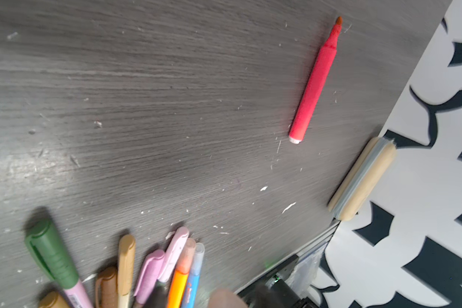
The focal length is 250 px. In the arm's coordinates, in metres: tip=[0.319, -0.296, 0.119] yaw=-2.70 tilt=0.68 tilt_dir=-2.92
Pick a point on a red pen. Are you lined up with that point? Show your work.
Red pen: at (314, 82)
Spot straight below the gripper: (104, 165)
Offset right in the picture ≈ 0.212 m
Offset up in the picture ≈ 0.011 m
Picture right, in the arm's axes = (cos(yaw), sin(yaw)) = (cos(-2.70), sin(-2.70)) = (-0.904, -0.427)
Picture up, in the arm's axes = (-sin(yaw), cos(yaw)) = (0.427, -0.904)
Move = offset right * picture right + offset up * picture up = 0.212 * (-0.904, -0.427) + 0.011 * (0.427, -0.904) = (-0.187, -0.100) m
Goal = tip + move = (0.319, -0.296) + (-0.187, -0.100) = (0.132, -0.396) m
Length of the move = sqrt((-0.187)^2 + (-0.100)^2) = 0.212 m
Lined up (within 0.02 m)? 0.212 >= 0.02, so no
